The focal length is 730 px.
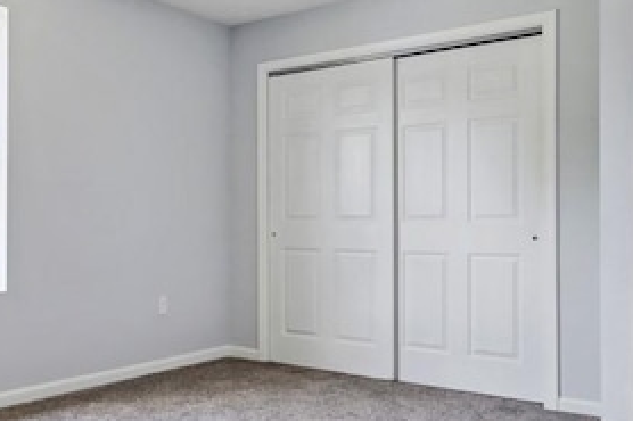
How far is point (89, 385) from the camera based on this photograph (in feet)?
13.8

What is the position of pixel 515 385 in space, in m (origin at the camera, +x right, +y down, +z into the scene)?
(1.09, 1.01, 4.51)

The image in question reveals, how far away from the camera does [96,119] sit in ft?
14.2

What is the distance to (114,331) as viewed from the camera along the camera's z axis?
444 cm

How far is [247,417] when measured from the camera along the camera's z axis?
3.77m

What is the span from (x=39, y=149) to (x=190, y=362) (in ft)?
6.41

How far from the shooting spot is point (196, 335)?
5.18 meters

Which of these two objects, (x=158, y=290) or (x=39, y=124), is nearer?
(x=39, y=124)

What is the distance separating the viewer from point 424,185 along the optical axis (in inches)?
190

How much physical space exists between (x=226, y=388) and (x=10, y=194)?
1.76 meters

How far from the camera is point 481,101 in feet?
15.3

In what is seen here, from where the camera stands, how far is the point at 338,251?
16.8 ft

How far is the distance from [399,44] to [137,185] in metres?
1.90

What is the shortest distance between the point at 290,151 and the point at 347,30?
0.91 meters

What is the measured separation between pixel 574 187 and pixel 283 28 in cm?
222

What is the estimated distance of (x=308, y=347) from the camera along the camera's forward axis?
17.1ft

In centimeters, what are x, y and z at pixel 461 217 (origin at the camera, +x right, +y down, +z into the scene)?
(83, 4, 472)

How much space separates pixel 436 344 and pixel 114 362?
2.01 meters

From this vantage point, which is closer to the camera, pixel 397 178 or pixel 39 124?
pixel 39 124

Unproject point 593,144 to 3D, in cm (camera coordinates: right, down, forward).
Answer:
(143, -35, 434)
